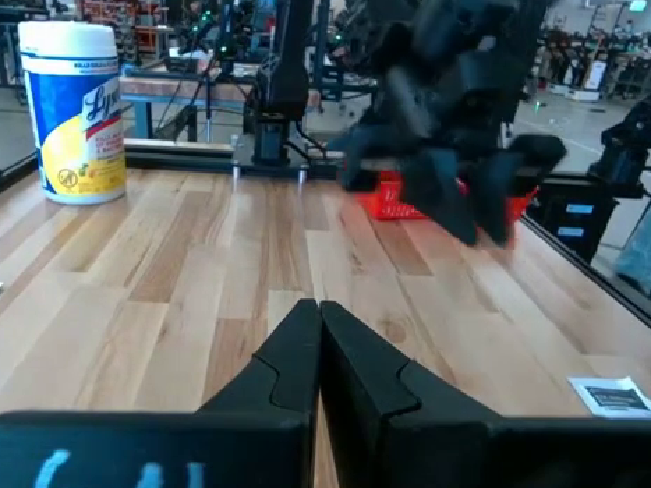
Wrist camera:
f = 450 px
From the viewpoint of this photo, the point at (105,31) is 0.508 m away.
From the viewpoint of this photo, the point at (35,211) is 0.531 m away.
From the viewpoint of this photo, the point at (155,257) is 0.464 m away.
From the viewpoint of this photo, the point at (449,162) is 0.368 m away.
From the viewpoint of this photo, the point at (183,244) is 0.497 m away.
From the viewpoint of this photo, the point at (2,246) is 0.446 m away.
